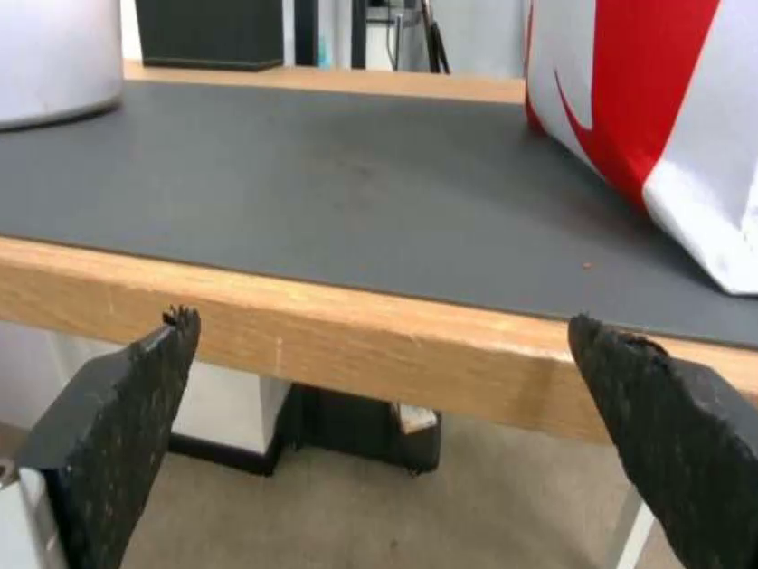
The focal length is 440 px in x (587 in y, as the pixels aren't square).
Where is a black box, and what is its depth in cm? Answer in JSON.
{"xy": [222, 34], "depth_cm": 67.5}
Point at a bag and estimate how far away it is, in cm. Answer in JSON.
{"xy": [657, 89], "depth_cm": 18.0}
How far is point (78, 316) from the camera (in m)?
0.197
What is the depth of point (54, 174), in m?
0.283
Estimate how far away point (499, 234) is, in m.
0.217
